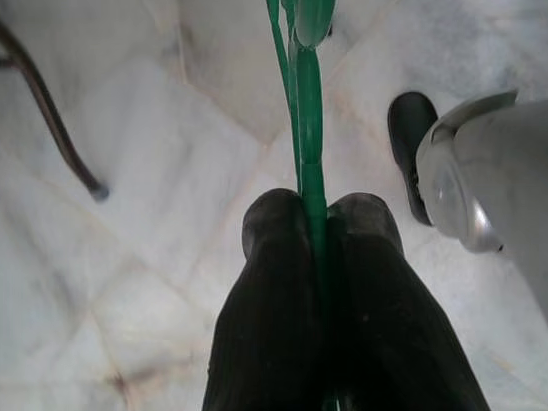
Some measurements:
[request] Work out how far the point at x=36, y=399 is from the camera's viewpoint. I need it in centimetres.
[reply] 80.6
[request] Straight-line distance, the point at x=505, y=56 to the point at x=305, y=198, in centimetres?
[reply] 57.5
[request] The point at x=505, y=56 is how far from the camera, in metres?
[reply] 0.532
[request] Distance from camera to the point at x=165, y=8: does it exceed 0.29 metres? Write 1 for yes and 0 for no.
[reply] 1
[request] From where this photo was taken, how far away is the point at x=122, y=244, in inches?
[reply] 27.2
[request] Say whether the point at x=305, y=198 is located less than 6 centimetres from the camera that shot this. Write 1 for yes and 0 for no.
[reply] 0
